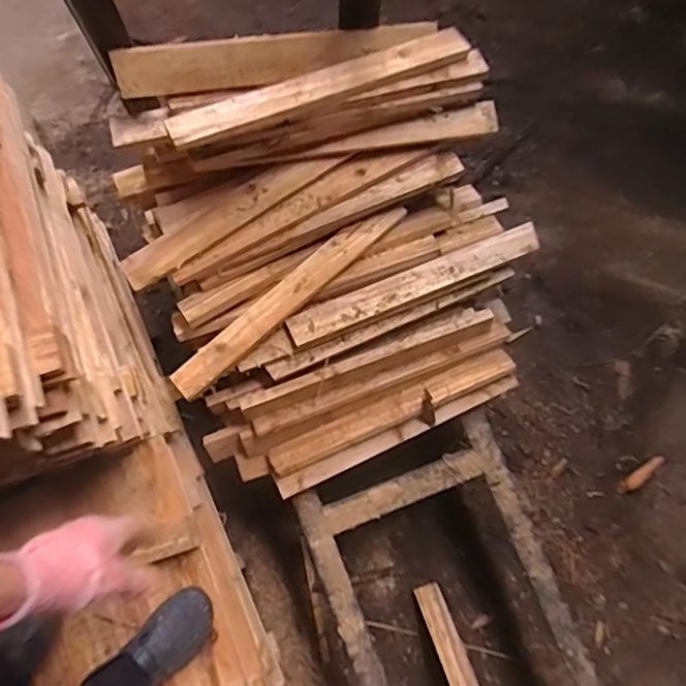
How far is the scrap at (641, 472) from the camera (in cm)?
135.7
